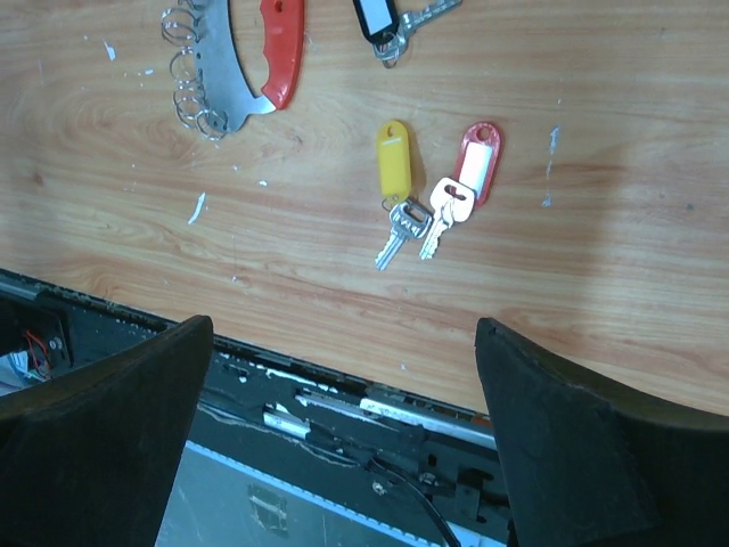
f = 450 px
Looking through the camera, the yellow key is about 259mm away.
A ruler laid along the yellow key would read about 47mm.
